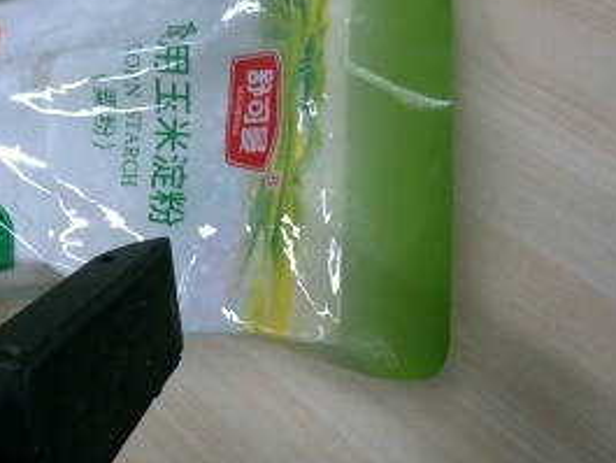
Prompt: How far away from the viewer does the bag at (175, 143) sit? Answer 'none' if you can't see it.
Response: 0.168m

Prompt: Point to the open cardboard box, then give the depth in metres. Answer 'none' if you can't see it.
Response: none

